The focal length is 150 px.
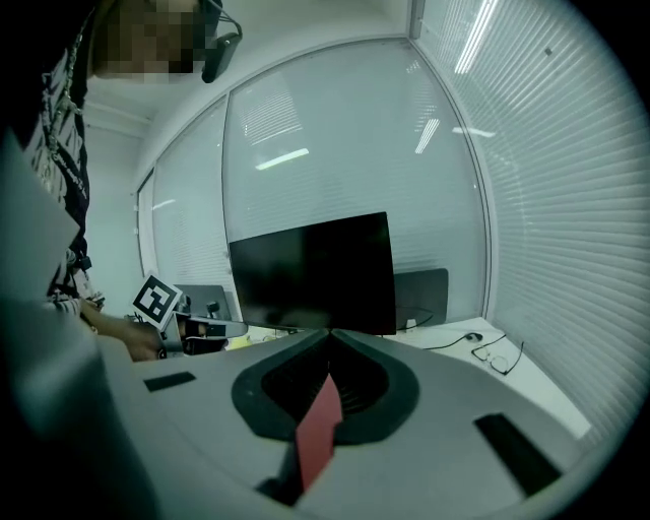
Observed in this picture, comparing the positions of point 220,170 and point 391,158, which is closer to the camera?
point 391,158

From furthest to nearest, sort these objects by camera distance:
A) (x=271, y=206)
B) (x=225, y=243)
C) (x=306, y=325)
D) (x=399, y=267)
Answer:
1. (x=225, y=243)
2. (x=271, y=206)
3. (x=399, y=267)
4. (x=306, y=325)

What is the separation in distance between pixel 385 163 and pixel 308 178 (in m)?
0.358

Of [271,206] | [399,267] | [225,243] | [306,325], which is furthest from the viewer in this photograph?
[225,243]

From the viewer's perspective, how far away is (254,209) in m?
0.762

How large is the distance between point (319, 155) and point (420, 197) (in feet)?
1.637

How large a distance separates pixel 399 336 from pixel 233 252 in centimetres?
81.7

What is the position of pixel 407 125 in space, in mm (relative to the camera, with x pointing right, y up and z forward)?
(377, 622, 544)

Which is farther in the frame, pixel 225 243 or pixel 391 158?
pixel 225 243

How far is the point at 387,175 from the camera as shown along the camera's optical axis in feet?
1.942

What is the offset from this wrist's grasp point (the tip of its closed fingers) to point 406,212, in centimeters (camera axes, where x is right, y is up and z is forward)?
(33.4, 23.7, 47.9)

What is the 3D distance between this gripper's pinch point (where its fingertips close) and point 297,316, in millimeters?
479

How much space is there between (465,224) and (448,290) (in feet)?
0.969

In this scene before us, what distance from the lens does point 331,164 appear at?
0.646 metres

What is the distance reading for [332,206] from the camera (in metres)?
0.659

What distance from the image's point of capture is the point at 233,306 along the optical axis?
2.744 feet

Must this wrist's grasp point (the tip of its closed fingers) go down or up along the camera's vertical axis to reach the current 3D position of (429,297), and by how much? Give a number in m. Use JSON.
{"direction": "down", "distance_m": 0.108}

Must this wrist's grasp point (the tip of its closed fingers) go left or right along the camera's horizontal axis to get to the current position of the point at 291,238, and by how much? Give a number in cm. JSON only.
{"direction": "left", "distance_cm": 12.1}

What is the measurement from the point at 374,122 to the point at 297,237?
0.667m

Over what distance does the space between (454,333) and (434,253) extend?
38.9 cm

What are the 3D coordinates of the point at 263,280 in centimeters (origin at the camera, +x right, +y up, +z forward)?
(-25.6, -9.5, 58.1)

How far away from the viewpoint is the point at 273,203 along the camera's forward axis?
73.0cm

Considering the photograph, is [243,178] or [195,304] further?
[195,304]

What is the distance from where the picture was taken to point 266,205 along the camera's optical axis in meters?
0.741

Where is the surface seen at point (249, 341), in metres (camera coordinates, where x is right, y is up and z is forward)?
(-0.357, -0.386, 0.603)

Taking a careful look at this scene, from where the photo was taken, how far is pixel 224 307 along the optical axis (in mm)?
812

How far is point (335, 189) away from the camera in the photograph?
0.650 metres
